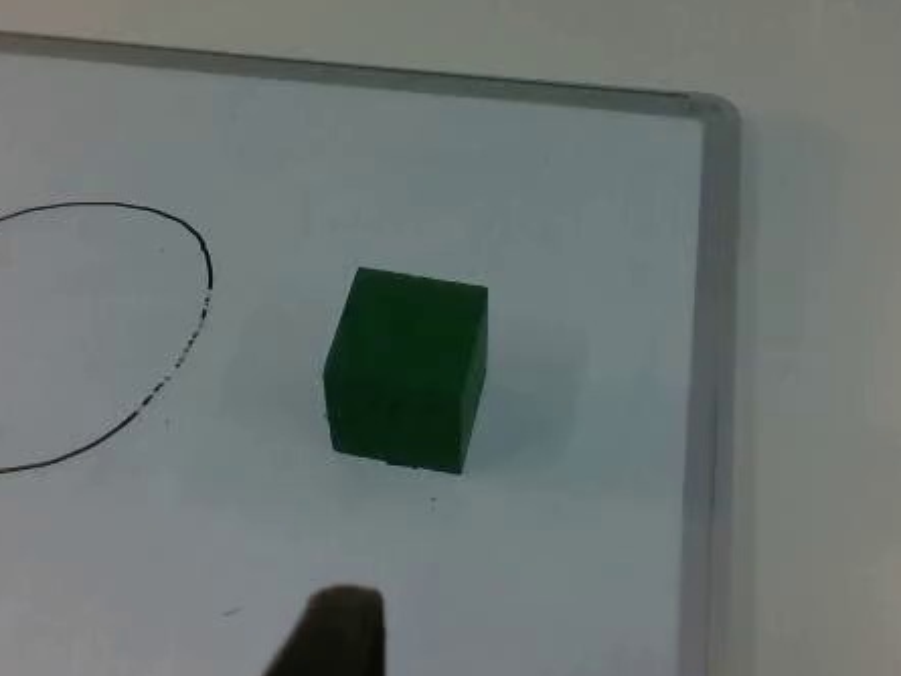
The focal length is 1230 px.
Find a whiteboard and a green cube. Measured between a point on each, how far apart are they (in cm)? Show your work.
Whiteboard: pixel (59, 626), depth ≈ 40.3 cm
Green cube: pixel (410, 349), depth ≈ 41.1 cm
Gap in the image plane ≈ 14.5 cm
Depth gap = 41.1 − 40.3 = 0.8 cm
Total distance = √(gap in the image plane² + depth gap²) = √(14.5² + 0.8²) = 14.5 cm
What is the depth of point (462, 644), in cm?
39.4
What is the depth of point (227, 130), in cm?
56.7
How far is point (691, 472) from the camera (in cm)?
43.5
